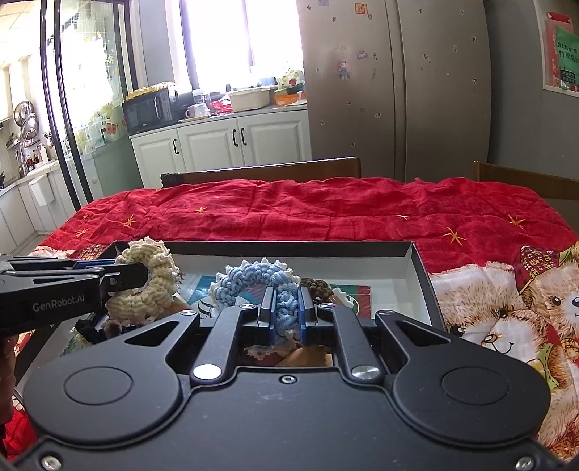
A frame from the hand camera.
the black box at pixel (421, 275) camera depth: 18.1 centimeters.
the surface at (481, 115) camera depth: 94.5 centimeters.
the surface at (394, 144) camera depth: 111.7 centimeters.
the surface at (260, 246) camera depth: 23.8 centimeters.
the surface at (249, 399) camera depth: 4.7 centimeters.
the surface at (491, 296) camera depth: 18.0 centimeters.
